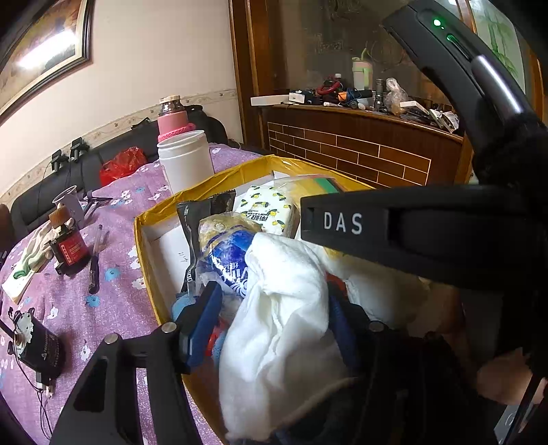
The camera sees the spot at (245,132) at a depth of 149.5 cm.
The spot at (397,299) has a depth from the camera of 10.5 cm.
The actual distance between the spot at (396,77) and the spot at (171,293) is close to 101.8 cm.
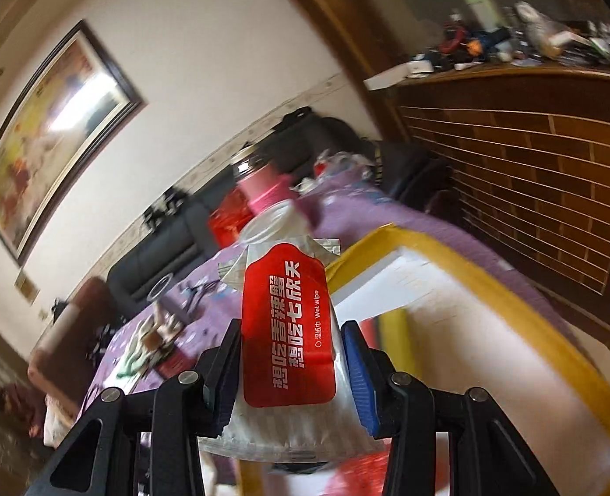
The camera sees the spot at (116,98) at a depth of 121.0 cm.
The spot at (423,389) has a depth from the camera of 6.7 cm.
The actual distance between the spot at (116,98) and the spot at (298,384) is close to 192.7 cm.
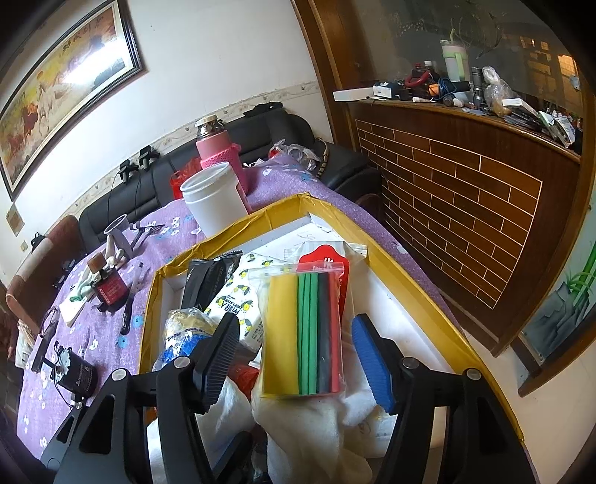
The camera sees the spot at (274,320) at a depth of 13.1 cm.
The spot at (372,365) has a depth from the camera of 8.2 cm.
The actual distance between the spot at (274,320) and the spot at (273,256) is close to 14.3 cm.
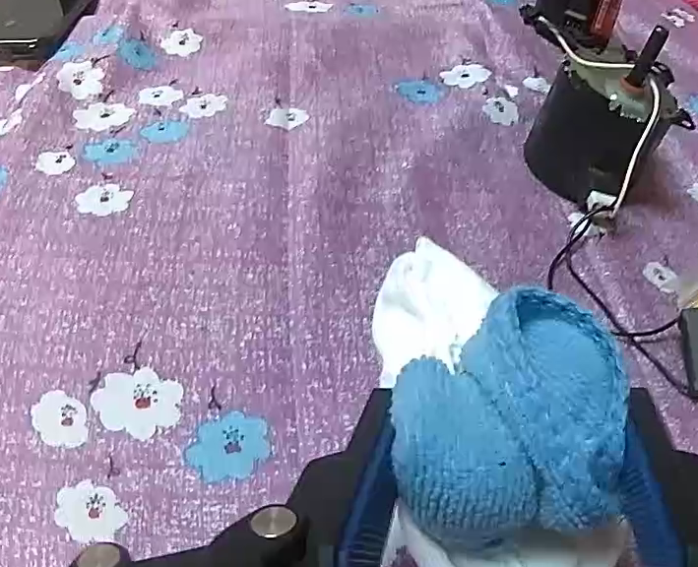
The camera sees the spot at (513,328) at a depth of 10.1 cm.
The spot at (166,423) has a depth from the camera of 16.0 cm.
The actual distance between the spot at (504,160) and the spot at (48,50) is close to 23.4 cm.
